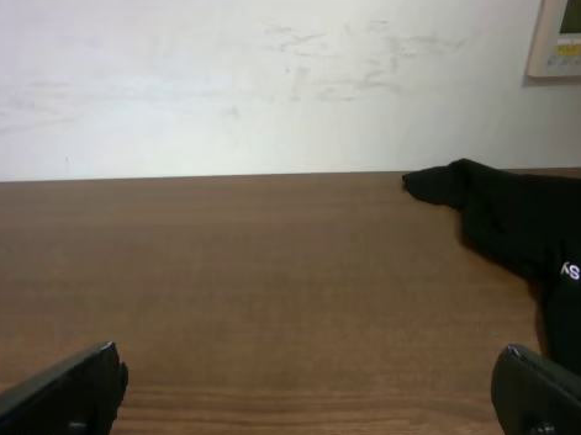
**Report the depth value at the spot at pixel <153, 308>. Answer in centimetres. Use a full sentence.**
From the look of it, the spot at pixel <153, 308> is 36.8 cm from the camera.

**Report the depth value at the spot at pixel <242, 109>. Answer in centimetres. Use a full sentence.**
From the look of it, the spot at pixel <242, 109> is 57.6 cm from the camera.

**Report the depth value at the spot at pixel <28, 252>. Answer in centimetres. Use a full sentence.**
From the look of it, the spot at pixel <28, 252> is 46.2 cm from the camera.

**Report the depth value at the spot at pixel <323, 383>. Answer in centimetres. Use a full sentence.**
From the look of it, the spot at pixel <323, 383> is 28.8 cm from the camera.

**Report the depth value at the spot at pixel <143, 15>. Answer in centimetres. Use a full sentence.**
From the look of it, the spot at pixel <143, 15> is 51.8 cm from the camera.

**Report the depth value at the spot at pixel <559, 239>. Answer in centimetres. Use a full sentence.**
From the look of it, the spot at pixel <559, 239> is 38.4 cm from the camera.

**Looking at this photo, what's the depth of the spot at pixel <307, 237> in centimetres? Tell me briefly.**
The depth of the spot at pixel <307, 237> is 46.1 cm.

